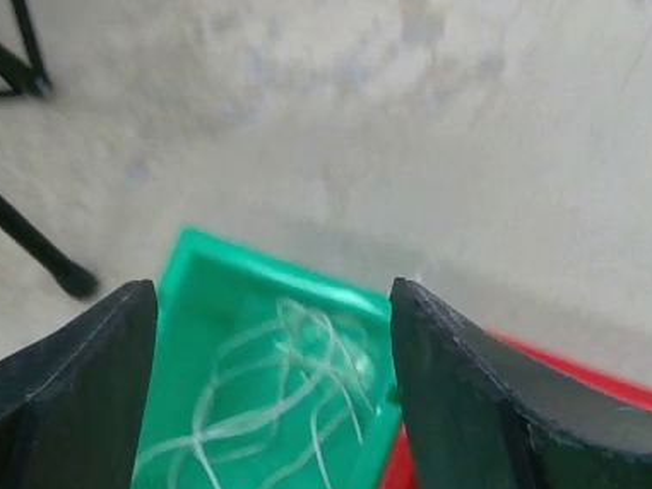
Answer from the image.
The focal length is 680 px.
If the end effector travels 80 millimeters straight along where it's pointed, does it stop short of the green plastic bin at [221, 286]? Yep.
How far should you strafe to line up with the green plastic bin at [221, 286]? 2.5 centimeters left.
